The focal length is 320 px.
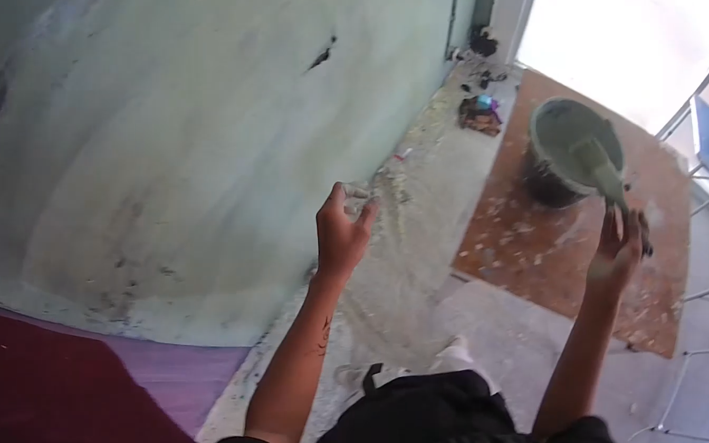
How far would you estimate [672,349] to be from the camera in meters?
0.60

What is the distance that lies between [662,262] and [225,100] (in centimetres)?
128.6

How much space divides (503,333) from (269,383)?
1.39 m

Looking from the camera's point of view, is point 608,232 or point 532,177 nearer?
point 608,232

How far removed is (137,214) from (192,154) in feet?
0.57

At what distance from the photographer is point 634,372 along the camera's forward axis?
45.72 inches

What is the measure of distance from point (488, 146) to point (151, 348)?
6.218 ft

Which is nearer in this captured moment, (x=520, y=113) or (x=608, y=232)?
(x=608, y=232)

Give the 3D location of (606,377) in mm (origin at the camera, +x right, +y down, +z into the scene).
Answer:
(1337, 889, 1208)

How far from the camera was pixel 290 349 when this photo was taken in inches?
15.39

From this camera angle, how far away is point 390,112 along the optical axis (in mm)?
1361

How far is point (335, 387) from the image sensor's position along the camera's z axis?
4.637 feet

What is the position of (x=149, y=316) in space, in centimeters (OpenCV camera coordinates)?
(-55.2, 25.5, 71.2)

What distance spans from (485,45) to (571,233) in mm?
1628

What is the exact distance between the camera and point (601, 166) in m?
0.36

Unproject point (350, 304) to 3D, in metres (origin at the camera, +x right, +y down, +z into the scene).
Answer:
(-0.022, 0.392, 1.493)

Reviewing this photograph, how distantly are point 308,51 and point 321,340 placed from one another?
0.70 m

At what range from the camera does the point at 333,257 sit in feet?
1.39

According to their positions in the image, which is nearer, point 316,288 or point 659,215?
point 316,288

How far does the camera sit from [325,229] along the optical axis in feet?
1.42

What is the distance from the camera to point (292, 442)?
350mm
